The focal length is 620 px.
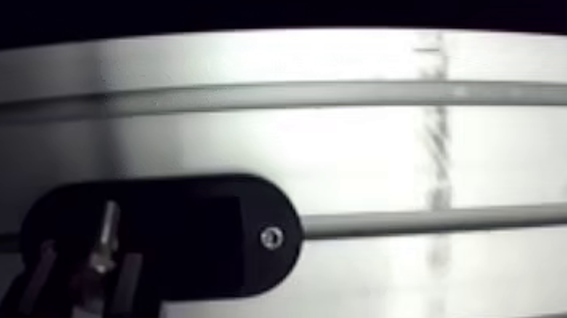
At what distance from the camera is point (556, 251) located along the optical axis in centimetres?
24.5

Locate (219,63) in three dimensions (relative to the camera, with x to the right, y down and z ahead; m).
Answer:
(-0.023, -0.035, 0.219)

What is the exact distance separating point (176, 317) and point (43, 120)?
0.299ft

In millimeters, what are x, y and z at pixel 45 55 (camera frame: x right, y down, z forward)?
(-86, -40, 211)

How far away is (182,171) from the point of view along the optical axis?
22.3cm

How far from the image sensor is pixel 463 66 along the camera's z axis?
230mm

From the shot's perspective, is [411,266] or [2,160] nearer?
[2,160]

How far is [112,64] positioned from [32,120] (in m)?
0.037

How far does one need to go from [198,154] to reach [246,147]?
18 millimetres

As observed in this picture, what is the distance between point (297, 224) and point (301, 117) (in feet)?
0.128

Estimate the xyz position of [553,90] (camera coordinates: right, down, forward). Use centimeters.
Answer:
(11.3, -3.0, 23.8)

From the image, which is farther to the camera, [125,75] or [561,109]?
[561,109]

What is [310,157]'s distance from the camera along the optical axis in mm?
227

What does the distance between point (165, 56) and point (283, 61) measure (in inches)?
1.68

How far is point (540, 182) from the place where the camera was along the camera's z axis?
240 millimetres

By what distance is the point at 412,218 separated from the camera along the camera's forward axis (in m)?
0.238

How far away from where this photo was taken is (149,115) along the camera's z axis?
219 mm

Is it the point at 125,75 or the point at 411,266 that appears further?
the point at 411,266

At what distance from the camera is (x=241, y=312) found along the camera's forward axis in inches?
9.15

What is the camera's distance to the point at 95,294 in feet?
0.554

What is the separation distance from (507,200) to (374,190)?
5.8 cm
